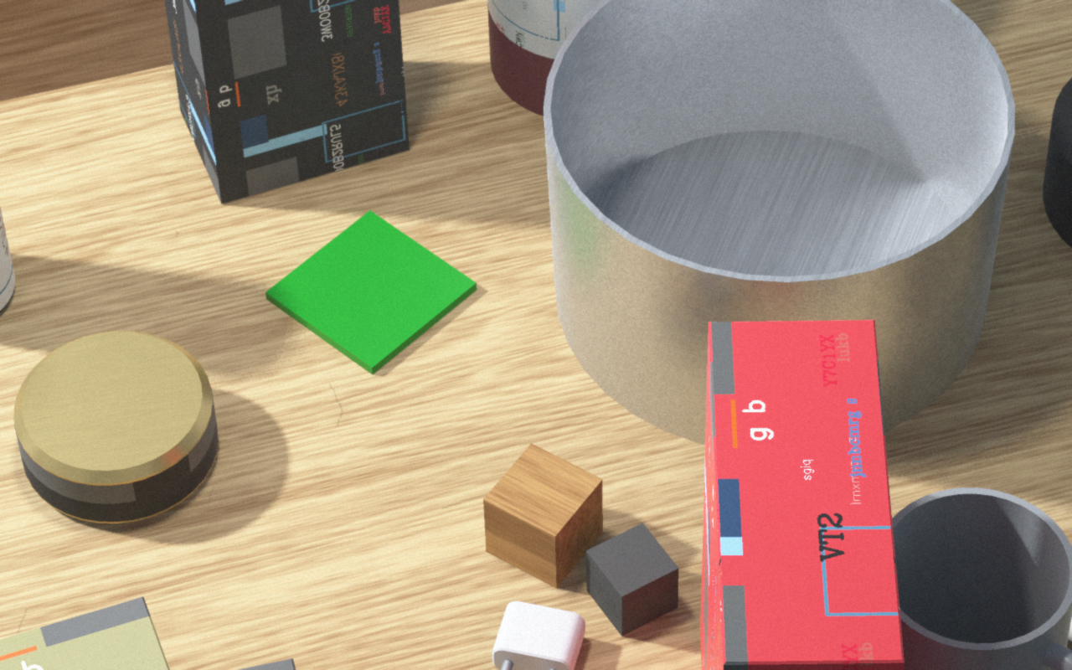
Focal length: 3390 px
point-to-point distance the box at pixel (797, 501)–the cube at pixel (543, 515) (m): 0.2
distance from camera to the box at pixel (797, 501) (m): 1.2
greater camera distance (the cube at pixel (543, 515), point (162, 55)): point (162, 55)
